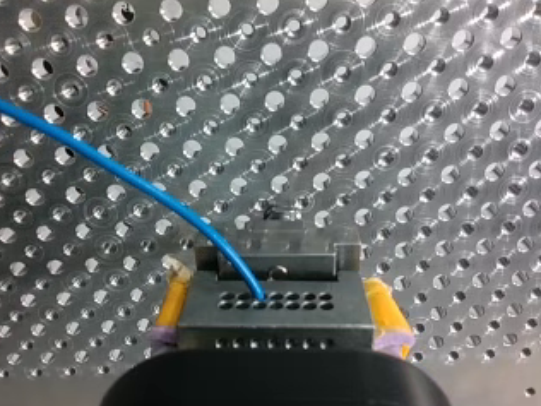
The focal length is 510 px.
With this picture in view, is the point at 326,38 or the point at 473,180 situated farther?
the point at 473,180

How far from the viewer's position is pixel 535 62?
0.220 metres

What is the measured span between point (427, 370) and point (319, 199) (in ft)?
0.406

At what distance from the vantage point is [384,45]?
218mm

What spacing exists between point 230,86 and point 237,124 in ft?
0.056

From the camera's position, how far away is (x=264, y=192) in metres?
0.248

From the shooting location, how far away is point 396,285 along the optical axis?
269mm

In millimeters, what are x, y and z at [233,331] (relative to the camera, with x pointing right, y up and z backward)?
(-8, -29, -118)

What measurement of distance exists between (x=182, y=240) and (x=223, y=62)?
0.091m

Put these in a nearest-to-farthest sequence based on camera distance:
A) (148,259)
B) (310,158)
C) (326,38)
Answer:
(326,38) → (310,158) → (148,259)

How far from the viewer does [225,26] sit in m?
0.217

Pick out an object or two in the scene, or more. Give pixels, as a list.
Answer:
- holder [274,242]
- grey connector [278,309]
- blue cable [81,146]

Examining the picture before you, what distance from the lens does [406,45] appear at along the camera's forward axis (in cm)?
21.8

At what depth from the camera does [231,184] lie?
24.7 cm

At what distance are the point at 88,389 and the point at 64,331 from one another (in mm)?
43

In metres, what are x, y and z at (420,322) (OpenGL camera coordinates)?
(0.081, -0.065, -0.276)

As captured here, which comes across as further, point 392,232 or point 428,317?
point 428,317

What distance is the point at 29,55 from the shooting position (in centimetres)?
22.4
